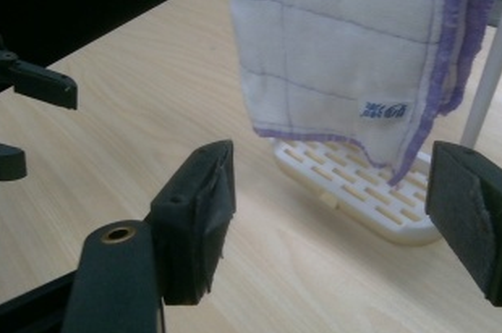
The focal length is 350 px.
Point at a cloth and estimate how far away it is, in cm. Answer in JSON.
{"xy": [360, 18], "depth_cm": 16.6}
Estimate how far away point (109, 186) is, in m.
0.328
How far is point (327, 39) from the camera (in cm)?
18.1
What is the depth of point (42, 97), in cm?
24.4
